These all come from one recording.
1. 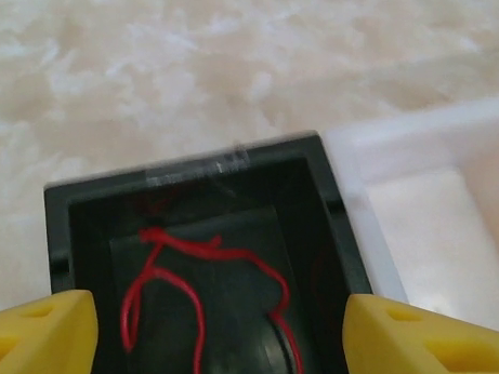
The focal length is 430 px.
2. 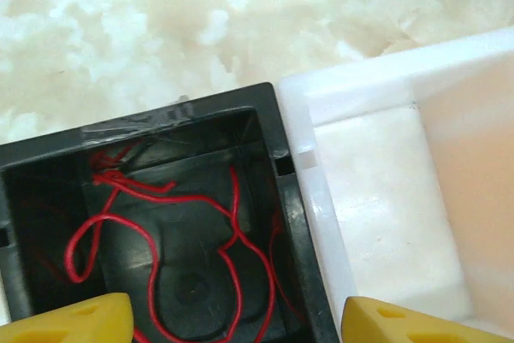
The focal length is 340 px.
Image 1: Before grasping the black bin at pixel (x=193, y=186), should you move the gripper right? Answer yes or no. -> No.
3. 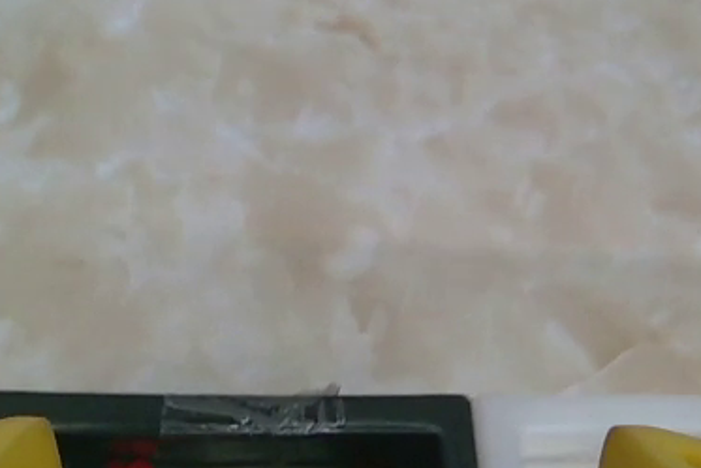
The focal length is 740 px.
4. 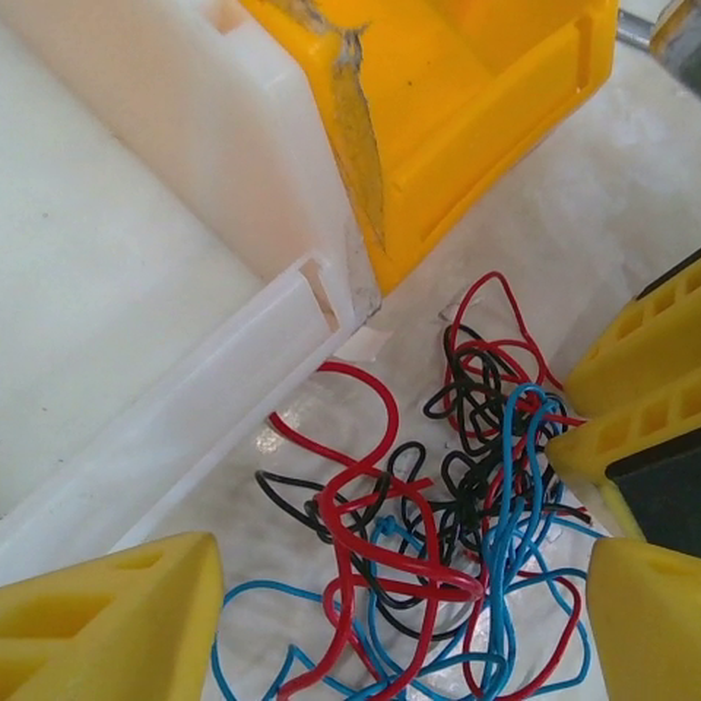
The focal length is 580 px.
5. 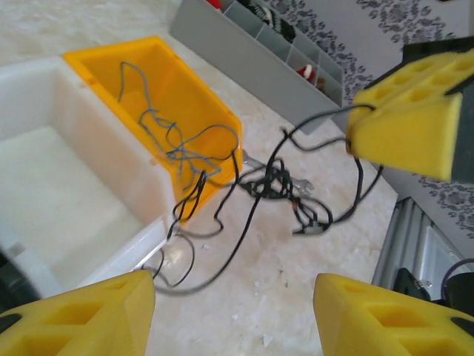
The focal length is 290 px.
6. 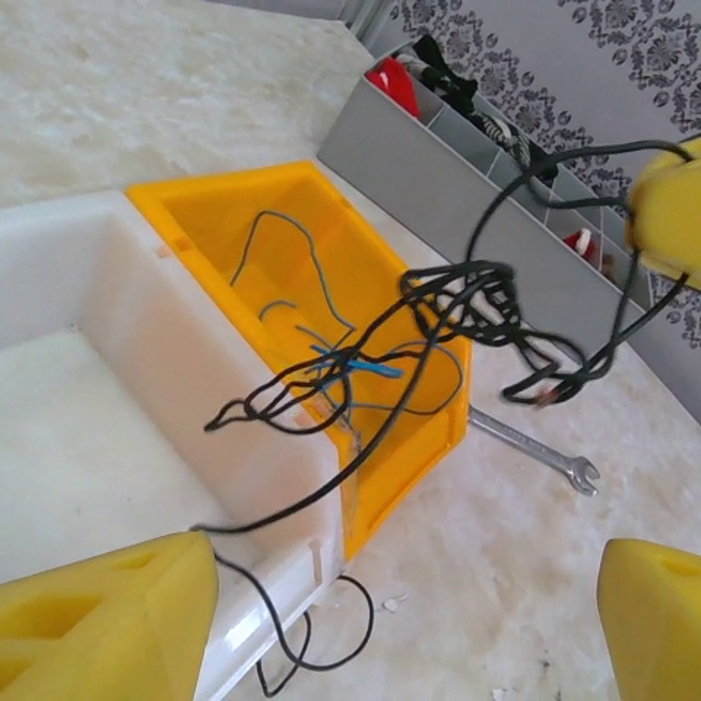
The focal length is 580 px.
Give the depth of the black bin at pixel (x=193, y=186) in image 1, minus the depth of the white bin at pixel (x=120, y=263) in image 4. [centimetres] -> 2.8 centimeters.
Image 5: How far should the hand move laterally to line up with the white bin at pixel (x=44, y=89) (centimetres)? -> Left by 16.3 centimeters.
